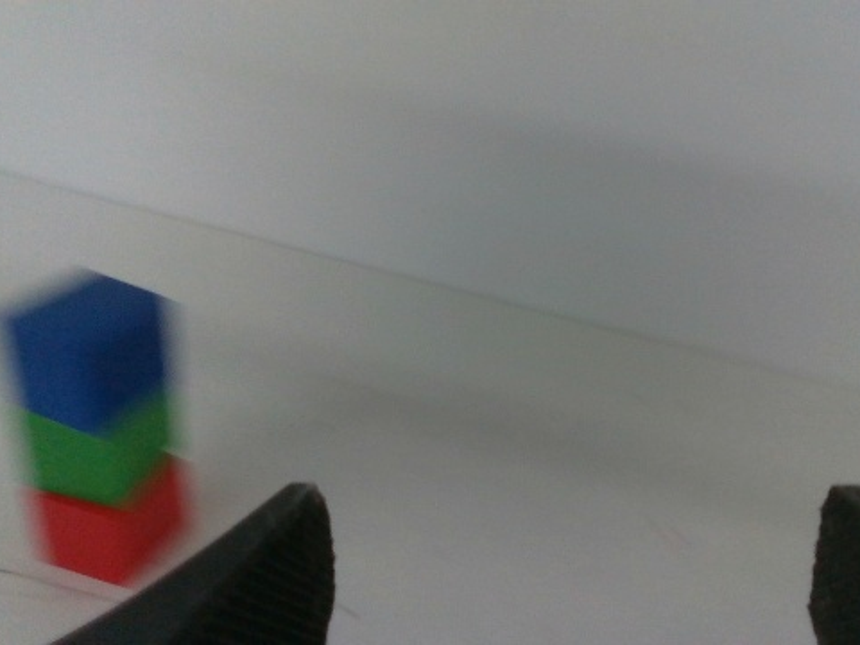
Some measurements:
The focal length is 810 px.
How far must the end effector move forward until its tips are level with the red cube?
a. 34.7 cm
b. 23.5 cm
b

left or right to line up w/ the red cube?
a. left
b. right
a

